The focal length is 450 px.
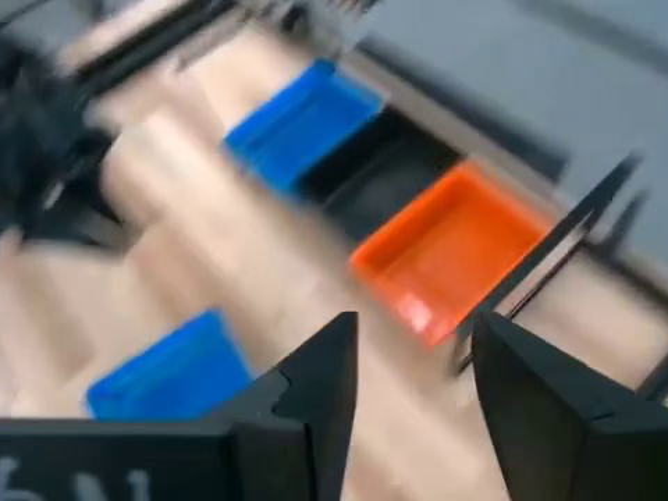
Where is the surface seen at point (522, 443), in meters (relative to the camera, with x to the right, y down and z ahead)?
(0.033, 0.034, 0.076)

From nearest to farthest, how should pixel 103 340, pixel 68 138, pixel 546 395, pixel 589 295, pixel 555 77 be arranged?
pixel 546 395 < pixel 68 138 < pixel 589 295 < pixel 103 340 < pixel 555 77

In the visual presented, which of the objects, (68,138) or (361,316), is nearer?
(68,138)

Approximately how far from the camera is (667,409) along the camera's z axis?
58 mm

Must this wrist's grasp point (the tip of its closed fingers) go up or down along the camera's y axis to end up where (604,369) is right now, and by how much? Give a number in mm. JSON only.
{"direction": "down", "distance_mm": 104}

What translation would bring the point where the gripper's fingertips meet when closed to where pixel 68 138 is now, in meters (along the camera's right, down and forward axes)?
(-0.241, -0.113, 0.290)

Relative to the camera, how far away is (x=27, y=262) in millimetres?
649

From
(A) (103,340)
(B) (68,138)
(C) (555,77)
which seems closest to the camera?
(B) (68,138)

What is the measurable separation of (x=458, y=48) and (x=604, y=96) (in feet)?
2.115

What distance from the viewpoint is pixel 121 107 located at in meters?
0.768

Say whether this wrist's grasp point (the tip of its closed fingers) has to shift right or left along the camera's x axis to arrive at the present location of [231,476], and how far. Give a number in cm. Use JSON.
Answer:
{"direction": "left", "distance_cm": 2.8}

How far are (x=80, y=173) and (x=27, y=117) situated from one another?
0.066 metres

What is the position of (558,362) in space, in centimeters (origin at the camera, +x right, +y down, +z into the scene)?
(3.9, 1.9, 7.4)

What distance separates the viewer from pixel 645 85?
1.659m

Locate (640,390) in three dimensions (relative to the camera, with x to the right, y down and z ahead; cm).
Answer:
(30.8, 14.1, 42.3)

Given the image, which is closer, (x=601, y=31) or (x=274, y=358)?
(x=274, y=358)

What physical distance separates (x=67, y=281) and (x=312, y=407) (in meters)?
0.659

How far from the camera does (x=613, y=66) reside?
1.736m

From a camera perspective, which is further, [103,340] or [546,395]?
[103,340]

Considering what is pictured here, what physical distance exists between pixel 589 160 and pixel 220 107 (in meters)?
1.365

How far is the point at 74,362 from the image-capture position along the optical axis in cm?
56.3

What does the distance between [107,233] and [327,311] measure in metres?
0.241

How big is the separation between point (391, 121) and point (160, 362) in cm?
38.6

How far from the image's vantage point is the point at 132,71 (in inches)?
31.75

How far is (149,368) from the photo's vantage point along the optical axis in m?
0.532

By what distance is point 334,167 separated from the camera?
51.3 centimetres

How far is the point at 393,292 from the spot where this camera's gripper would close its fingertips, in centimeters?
33.7
